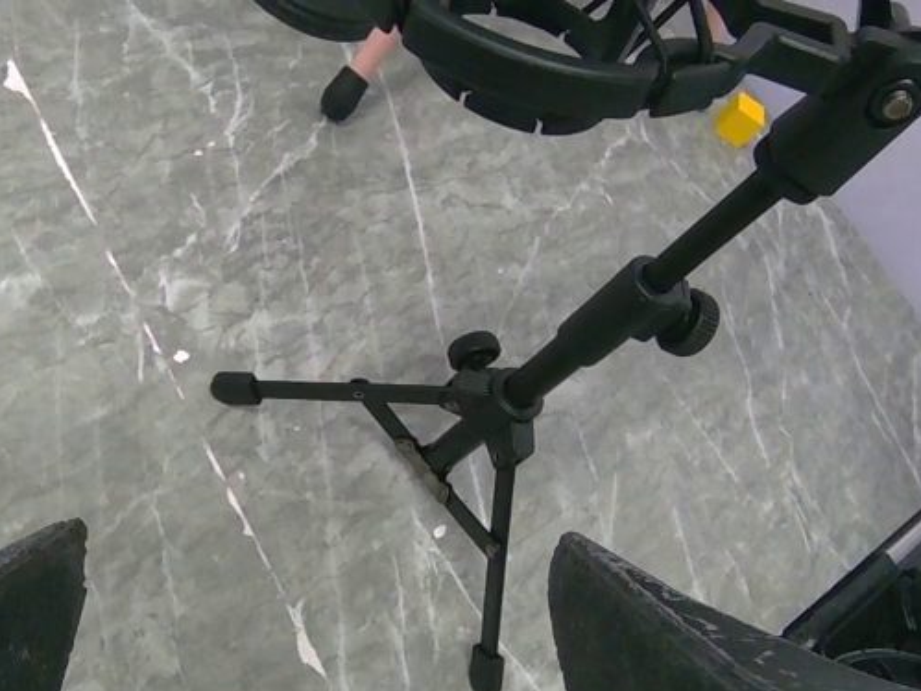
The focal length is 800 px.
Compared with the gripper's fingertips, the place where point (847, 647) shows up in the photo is lower.
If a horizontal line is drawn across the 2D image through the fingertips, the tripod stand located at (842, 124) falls above it.
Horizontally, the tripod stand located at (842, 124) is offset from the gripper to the right.
